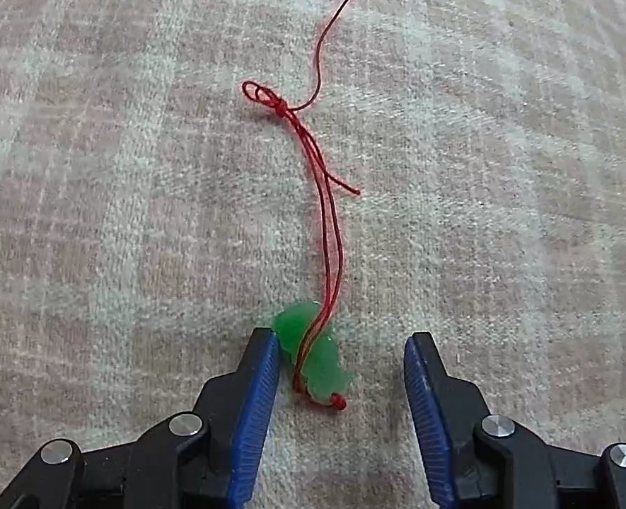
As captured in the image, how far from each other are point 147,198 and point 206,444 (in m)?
0.07

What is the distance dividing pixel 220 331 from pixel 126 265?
0.03 metres

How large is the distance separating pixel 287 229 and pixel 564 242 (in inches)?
4.37

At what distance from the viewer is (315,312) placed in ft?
0.41

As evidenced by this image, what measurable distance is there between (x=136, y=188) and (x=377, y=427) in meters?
0.10

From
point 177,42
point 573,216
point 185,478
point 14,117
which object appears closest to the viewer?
point 185,478

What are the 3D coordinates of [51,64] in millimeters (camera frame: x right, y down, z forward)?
(-90, -63, 119)

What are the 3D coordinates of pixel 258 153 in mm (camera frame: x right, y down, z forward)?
(-17, -31, 131)

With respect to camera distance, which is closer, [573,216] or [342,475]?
[342,475]

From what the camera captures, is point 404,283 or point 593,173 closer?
point 404,283

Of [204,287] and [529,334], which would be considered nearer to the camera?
[204,287]

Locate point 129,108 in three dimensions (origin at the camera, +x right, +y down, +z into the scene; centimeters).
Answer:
(-5.9, -4.5, 12.4)

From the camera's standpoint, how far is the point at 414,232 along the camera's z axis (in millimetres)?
138

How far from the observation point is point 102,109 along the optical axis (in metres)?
0.12

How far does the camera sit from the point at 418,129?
14.8cm

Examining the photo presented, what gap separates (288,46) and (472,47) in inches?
3.26

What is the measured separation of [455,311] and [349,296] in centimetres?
3.6

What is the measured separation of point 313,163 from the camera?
0.14m

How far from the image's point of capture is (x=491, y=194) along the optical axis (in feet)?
0.49

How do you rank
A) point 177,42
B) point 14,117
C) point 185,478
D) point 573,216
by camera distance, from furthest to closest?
1. point 573,216
2. point 177,42
3. point 14,117
4. point 185,478

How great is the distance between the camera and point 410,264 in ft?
0.45

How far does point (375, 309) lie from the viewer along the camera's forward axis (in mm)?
130

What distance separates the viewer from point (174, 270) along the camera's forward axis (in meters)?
0.12
